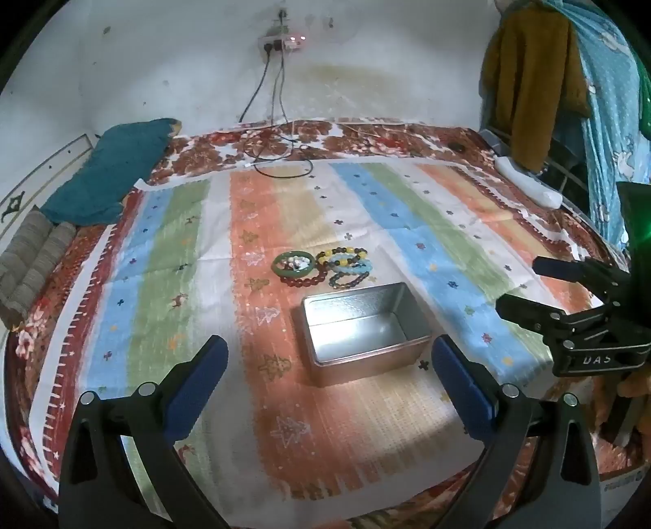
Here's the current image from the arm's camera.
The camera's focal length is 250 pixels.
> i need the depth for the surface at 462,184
The depth is 77.8 cm.
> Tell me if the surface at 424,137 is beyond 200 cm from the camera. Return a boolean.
False
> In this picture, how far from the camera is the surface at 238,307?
That's 34.8 cm.
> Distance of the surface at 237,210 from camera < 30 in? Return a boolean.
True
